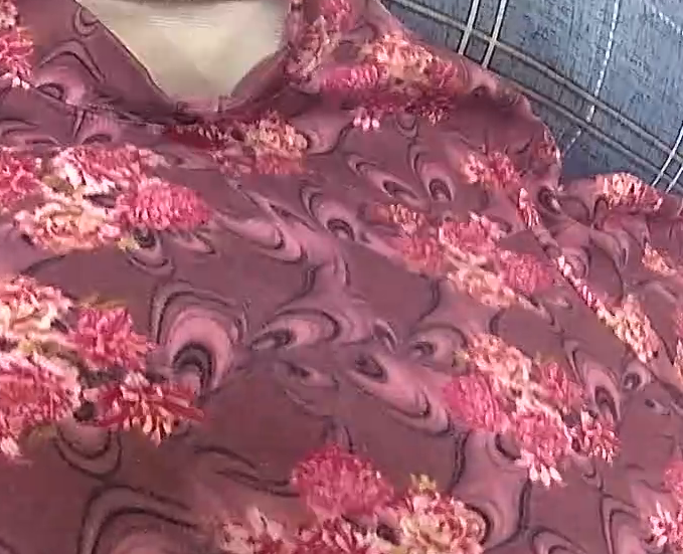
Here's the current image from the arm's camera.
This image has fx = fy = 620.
which is deeper point 392,87 or point 62,322

Point 392,87, it's more distant.

Judging from the image, how far is point 392,87 from point 579,317?

Best guess: 13 centimeters.

How far away from the viewer does point 532,275 sit?

Depth: 25 centimeters.

